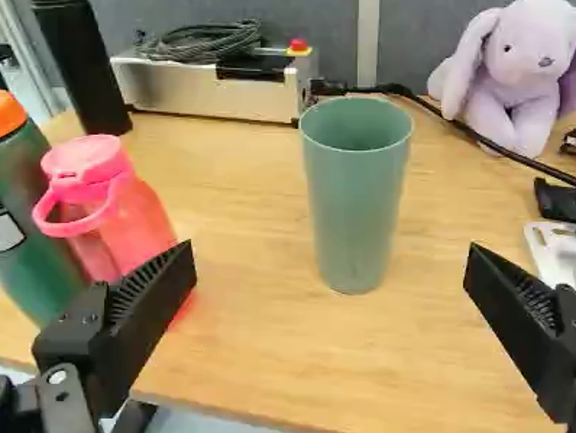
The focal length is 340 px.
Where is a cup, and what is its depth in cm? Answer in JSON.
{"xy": [356, 194], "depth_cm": 24.4}
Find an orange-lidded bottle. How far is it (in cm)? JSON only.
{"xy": [7, 194], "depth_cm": 21.0}
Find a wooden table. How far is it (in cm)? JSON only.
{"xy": [253, 310], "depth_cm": 30.3}
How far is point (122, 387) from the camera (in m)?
0.119
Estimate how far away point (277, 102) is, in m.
0.555
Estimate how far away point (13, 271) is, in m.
0.232
